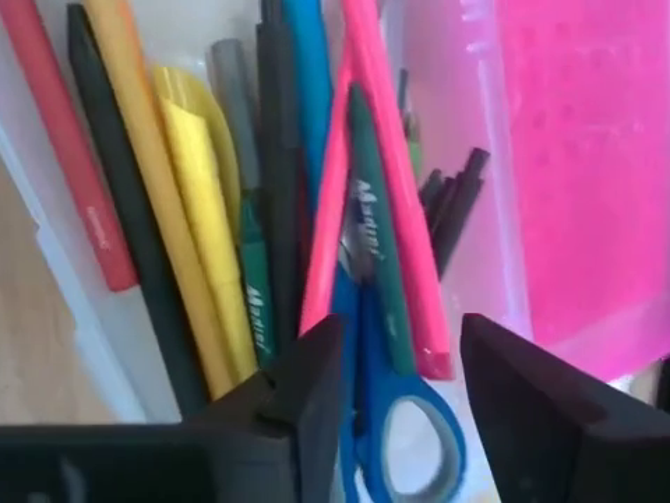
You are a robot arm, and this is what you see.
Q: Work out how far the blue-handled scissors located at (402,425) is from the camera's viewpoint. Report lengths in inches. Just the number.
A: 5.9
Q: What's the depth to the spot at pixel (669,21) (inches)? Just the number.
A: 8.0
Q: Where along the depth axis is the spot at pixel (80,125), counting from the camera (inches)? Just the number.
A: 4.8
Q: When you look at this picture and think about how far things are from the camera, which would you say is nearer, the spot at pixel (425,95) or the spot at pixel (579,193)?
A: spot at pixel (425,95)
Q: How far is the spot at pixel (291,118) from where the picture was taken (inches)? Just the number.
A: 5.3
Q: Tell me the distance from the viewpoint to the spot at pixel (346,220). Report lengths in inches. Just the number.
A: 5.4
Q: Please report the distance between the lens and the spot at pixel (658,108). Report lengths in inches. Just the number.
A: 8.6
